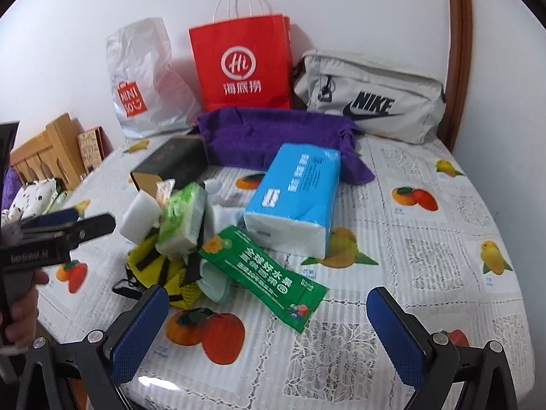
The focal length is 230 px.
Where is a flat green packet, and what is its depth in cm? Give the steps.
Pixel: (263, 277)
Opposite edges: (211, 240), (314, 311)
Apparent size = sqrt((314 - 211)^2 + (311 - 240)^2) = 125 px
True size: about 12.4 cm
Depth = focal length * true size / apparent size = 230 * 12.4 / 125 = 22.8 cm
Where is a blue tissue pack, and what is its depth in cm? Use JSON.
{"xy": [293, 198], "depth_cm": 24.4}
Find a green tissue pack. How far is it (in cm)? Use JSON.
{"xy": [182, 220], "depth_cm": 21.9}
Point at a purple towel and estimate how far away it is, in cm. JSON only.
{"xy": [278, 137], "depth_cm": 46.9}
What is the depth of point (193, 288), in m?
0.220
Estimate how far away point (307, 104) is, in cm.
54.0
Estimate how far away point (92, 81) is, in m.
0.591
